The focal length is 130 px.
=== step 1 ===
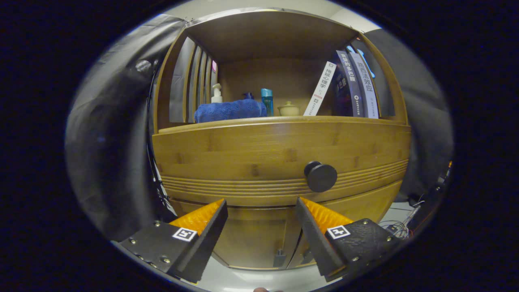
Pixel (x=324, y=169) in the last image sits 13.9 centimetres from the camera.
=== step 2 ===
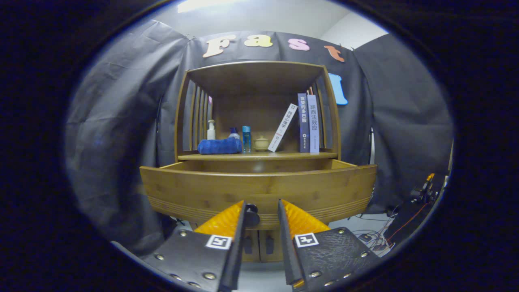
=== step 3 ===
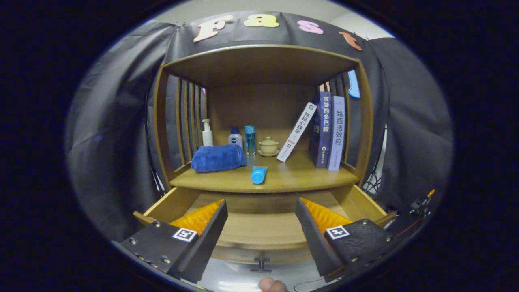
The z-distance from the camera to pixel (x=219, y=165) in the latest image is 38.6 centimetres.
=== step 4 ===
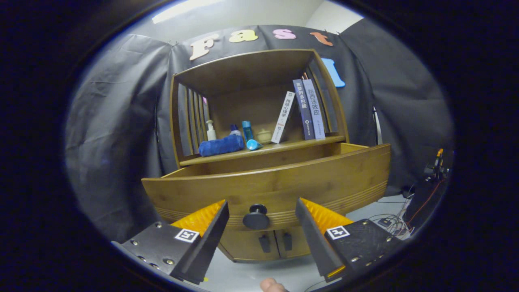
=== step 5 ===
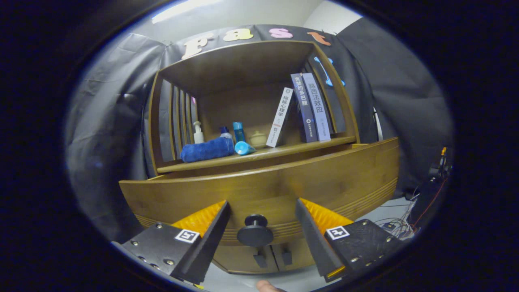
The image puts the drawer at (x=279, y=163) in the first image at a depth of 17.8 centimetres.
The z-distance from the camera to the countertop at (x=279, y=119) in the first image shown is 17.7 centimetres.
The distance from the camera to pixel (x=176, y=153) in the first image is 18.2 centimetres.
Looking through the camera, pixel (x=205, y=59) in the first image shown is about 33.0 centimetres away.
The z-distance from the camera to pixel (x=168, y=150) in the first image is 18.1 centimetres.
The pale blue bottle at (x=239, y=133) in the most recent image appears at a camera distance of 54.6 centimetres.
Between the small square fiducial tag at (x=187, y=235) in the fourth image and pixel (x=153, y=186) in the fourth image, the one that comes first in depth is the small square fiducial tag at (x=187, y=235) in the fourth image.
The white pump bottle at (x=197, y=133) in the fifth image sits 53.2 centimetres from the camera.
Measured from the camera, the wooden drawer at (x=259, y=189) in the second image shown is 16.2 centimetres away.
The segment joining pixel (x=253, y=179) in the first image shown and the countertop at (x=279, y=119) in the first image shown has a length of 10.3 centimetres.
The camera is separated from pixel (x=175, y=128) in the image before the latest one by 37.6 centimetres.
